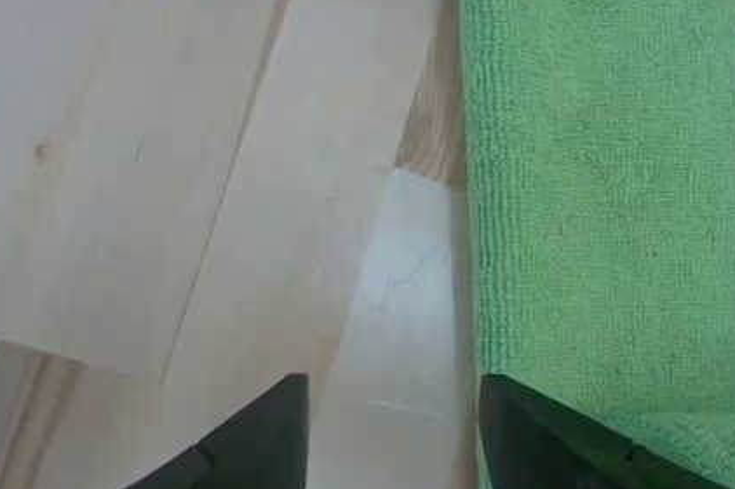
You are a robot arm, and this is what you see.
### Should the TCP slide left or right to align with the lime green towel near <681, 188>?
Right

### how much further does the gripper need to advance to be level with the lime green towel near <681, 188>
Approx. 88 millimetres

